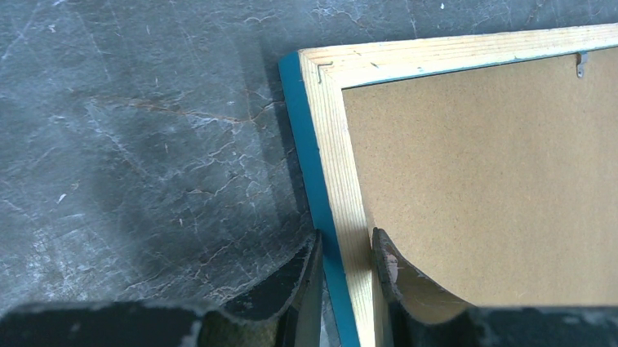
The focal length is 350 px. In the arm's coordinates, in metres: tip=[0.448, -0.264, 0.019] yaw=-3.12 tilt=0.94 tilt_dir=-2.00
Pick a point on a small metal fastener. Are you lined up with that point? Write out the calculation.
Small metal fastener: pixel (583, 57)
Going straight down, the gripper lands at: (347, 237)
Offset right in the picture ≈ 0.181 m
Offset up in the picture ≈ 0.102 m
Picture right, in the arm's axes = (cos(yaw), sin(yaw)) = (cos(-3.12), sin(-3.12)) = (-1.000, -0.022)
Picture up, in the arm's axes = (-sin(yaw), cos(yaw)) = (0.022, -1.000)
Move = offset right · picture right + offset up · picture up = 0.181 · (-1.000, -0.022) + 0.102 · (0.022, -1.000) = (-0.179, -0.106) m
Target = tip + move = (0.448, -0.264) + (-0.179, -0.106) = (0.269, -0.370) m
Distance to move = √((-0.179)² + (-0.106)²) = 0.208 m
Lined up (within 0.02 m)? 0.208 ≥ 0.02, so no
